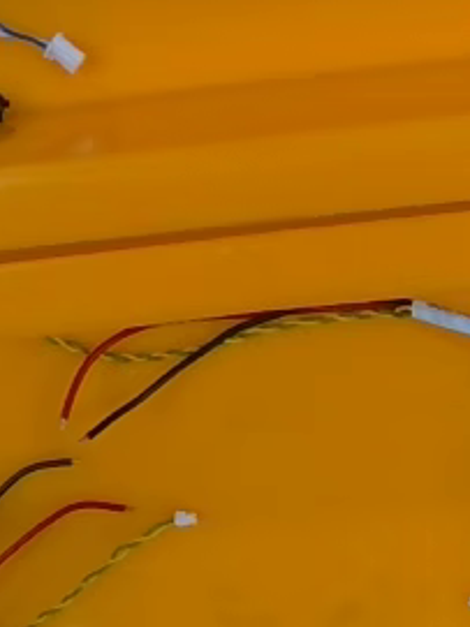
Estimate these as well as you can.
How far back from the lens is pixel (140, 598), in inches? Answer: 10.5
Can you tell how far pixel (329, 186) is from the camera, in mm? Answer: 164
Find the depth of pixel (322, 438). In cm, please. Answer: 24.8
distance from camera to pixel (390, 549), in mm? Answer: 258
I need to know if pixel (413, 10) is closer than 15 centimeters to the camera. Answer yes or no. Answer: No
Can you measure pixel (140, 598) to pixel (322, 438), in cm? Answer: 7.5
